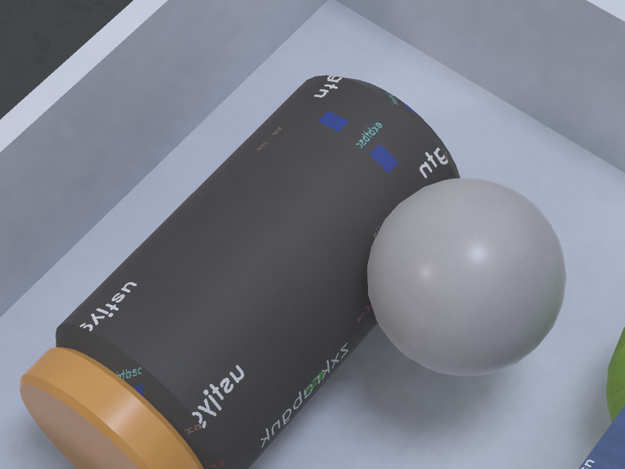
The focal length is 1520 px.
Query: Which is further into the scene, the ball located at (x=466, y=277) or the spot at (x=418, y=439)?
[A] the spot at (x=418, y=439)
[B] the ball located at (x=466, y=277)
Result: A
Query: Any idea how far the spot at (x=141, y=346) is from the ball located at (x=466, y=277)?
[A] 0.091 metres
[B] 0.052 metres
Result: A
Query: How far from the camera would you say the spot at (x=141, y=346) is?
[A] 0.654 metres
[B] 0.267 metres
[C] 0.171 metres
[D] 0.418 metres
Result: D
Query: Work out how far the jar located at (x=238, y=291) is from the camera's viewpoint.
[A] 0.283 metres
[B] 0.187 metres
[C] 0.124 metres
[D] 0.428 metres
Result: D
